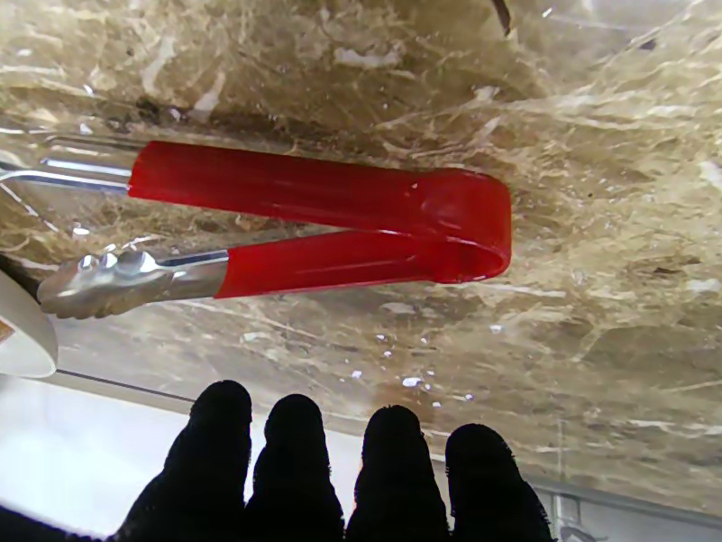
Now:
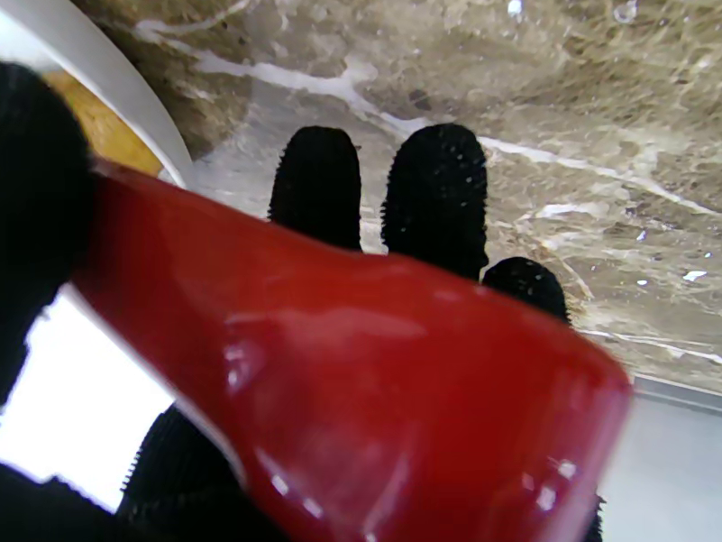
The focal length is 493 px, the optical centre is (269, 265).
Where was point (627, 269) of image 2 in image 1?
[325, 371]
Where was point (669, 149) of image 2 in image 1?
[256, 305]
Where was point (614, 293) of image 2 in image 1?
[342, 388]
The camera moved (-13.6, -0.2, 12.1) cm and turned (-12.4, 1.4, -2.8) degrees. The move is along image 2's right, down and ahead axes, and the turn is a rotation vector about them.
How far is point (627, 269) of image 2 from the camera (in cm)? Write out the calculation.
Same point in image 1: (325, 371)
Lens distortion: small
Without the rotation = (325, 371) rotated by (12.4, -1.4, 2.8) degrees = (309, 265)
Disparity in x = 309 − 627 = -318 px
Pixels from centre = 309 − 269 = 40 px
Depth = (focal length × move right − pixels from centre × move ahead) / disparity = (493 × (-13.6) − 40 × 12.1) / (-318) = (-6704.8 − 484) / (-318) = -7188.8 / (-318) = 22.6 cm
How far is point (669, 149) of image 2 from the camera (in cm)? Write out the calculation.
Same point in image 1: (256, 305)
Lens distortion: small
Without the rotation = (256, 305) rotated by (12.4, -1.4, 2.8) degrees = (244, 197)
Disparity in x = 244 − 669 = -425 px
Pixels from centre = 244 − 269 = -25 px
Depth = (focal length × move right − pixels from centre × move ahead) / disparity = (493 × (-13.6) − (-25) × 12.1) / (-425) = (-6704.8 − (-302.5)) / (-425) = -6402.3 / (-425) = 15.1 cm
